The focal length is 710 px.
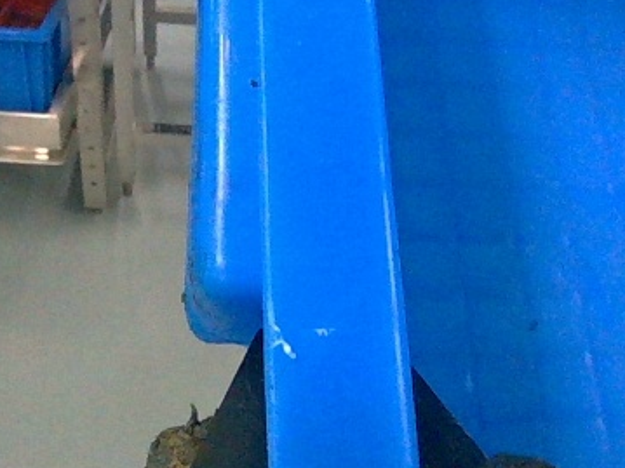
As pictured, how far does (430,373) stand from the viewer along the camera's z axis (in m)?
0.233

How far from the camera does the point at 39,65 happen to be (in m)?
1.156

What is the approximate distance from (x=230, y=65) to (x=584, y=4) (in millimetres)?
254

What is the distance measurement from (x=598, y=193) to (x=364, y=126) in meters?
0.211

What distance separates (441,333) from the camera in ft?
0.791

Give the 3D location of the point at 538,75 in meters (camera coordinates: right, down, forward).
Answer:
(0.089, -0.063, 0.281)

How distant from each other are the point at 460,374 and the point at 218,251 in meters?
0.175

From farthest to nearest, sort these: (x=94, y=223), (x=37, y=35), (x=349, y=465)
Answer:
(x=94, y=223) > (x=37, y=35) > (x=349, y=465)

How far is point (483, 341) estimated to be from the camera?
0.797 feet

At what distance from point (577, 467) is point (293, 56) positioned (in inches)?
7.88

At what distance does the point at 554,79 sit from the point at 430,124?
55 mm

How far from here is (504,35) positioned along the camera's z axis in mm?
285

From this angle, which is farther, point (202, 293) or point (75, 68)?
point (75, 68)

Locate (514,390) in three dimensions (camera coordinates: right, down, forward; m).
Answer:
(0.066, 0.051, 0.238)

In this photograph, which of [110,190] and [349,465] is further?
[110,190]

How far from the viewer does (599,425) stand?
0.240 meters

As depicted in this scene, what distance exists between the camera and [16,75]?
1.155 meters

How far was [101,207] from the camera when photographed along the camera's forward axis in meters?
1.516

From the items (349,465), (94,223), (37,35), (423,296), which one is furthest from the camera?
(94,223)

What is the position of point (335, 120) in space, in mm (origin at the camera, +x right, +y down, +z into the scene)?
(2, -13, 79)

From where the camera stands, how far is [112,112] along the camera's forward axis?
56.26 inches

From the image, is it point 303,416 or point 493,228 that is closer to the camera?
point 303,416

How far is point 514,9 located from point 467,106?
0.051 m
